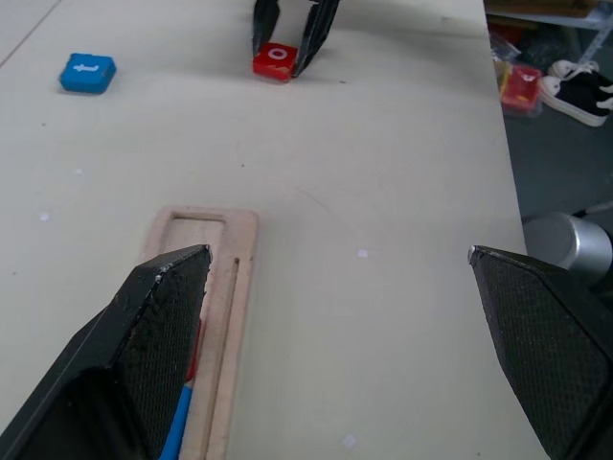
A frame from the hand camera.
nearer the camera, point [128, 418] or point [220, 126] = Point [128, 418].
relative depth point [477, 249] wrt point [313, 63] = -20.6 cm.
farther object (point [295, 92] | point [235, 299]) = Point [295, 92].
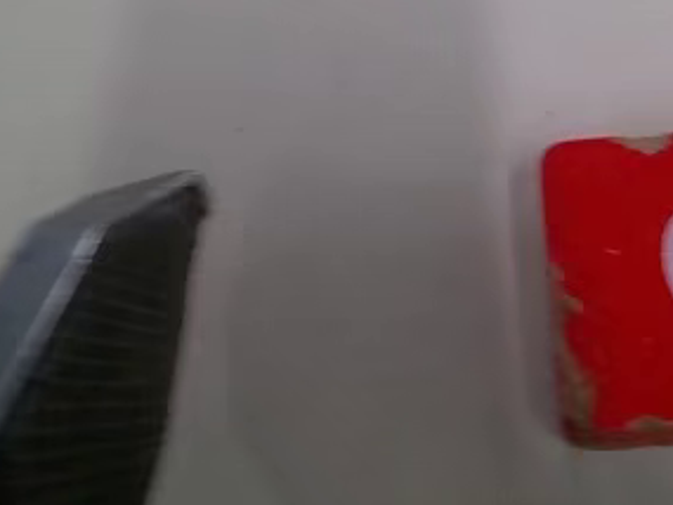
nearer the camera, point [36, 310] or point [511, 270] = Point [36, 310].
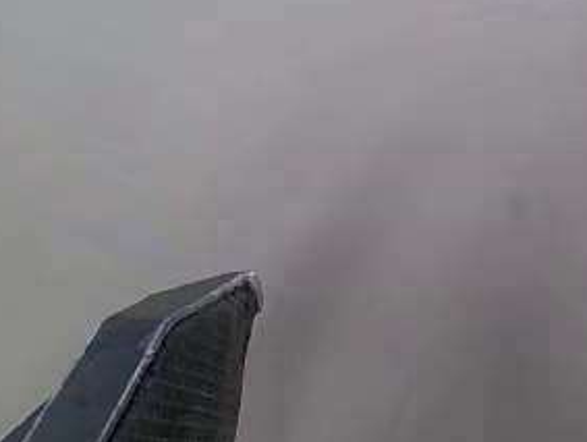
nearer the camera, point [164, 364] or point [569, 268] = Point [164, 364].
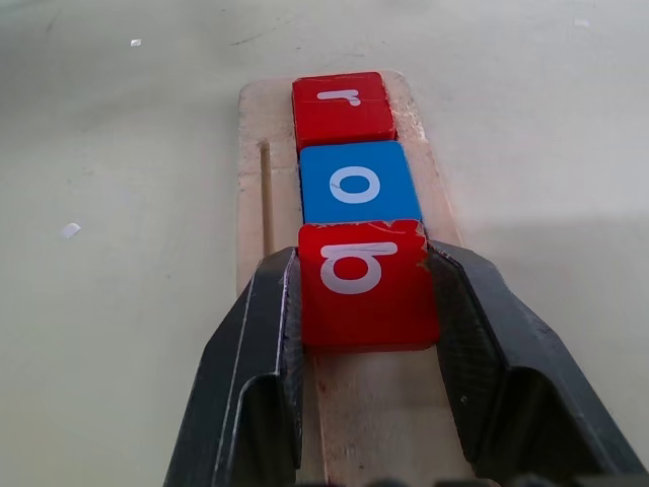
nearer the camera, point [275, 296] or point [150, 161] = Point [275, 296].
